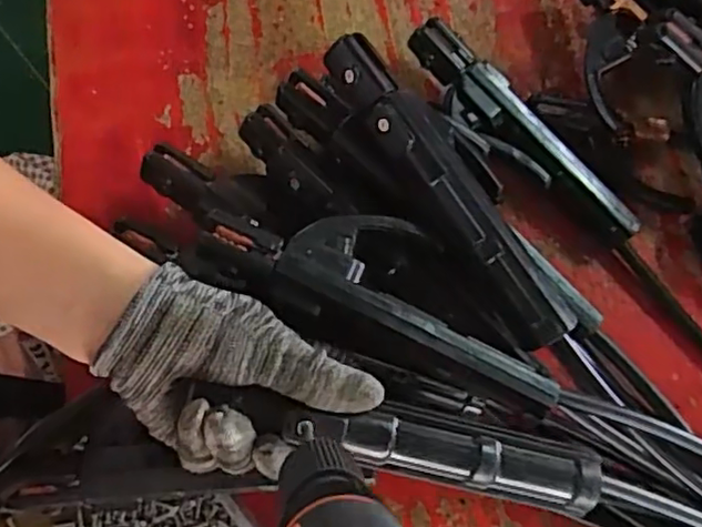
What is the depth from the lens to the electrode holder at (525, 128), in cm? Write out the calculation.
Opposite edges: (418, 27), (620, 242)
Real size parallel to the image plane: about 20.3 cm
Apparent size = sqrt((620 - 418)^2 + (242 - 27)^2) = 295 px
Focal length: about 680 px
Distance from the camera = focal length * real size / apparent size = 680 * 20.3 / 295 = 46.8 cm
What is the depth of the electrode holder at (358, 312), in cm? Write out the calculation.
Opposite edges: (203, 257), (550, 379)
Real size parallel to the image plane: about 19.3 cm
Apparent size = sqrt((550 - 203)^2 + (379 - 257)^2) = 368 px
Distance from the camera = focal length * real size / apparent size = 680 * 19.3 / 368 = 35.7 cm
